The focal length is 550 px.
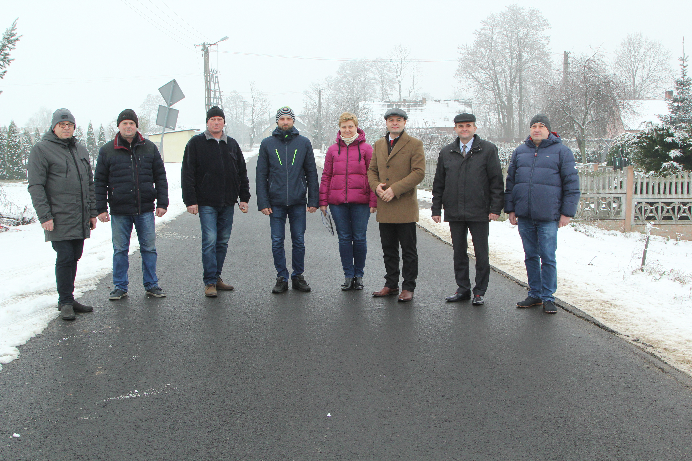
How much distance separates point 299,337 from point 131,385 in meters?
1.40

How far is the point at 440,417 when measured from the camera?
10.3ft

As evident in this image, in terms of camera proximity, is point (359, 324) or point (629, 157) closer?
point (359, 324)

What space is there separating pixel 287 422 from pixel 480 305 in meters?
3.04

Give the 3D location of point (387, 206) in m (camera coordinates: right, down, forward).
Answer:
(0.45, -0.25, 5.90)

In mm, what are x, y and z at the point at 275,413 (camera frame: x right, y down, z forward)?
(-409, 1062, 3188)

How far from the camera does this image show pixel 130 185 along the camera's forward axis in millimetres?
5820

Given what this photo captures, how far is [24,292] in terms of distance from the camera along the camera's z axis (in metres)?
5.89

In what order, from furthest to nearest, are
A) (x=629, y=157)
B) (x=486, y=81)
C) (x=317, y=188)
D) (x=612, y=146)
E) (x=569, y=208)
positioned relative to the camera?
(x=486, y=81) → (x=612, y=146) → (x=629, y=157) → (x=317, y=188) → (x=569, y=208)

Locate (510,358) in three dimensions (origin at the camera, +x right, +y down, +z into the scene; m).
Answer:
(1.22, 0.95, 4.07)

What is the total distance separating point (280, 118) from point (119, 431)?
3.92 metres

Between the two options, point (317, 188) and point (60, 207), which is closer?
point (60, 207)

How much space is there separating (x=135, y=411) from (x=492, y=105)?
244 ft

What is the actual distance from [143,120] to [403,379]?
68.8 metres

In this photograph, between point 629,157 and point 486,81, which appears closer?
point 629,157

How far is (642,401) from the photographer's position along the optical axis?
10.9ft

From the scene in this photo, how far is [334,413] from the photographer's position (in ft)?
10.5

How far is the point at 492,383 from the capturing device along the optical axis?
11.9 feet

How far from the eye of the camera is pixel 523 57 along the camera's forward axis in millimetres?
57219

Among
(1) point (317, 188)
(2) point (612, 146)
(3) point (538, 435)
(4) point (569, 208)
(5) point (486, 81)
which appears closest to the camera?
(3) point (538, 435)

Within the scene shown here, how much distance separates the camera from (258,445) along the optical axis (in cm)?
284

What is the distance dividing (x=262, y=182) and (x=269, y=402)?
10.9ft

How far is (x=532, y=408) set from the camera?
128 inches
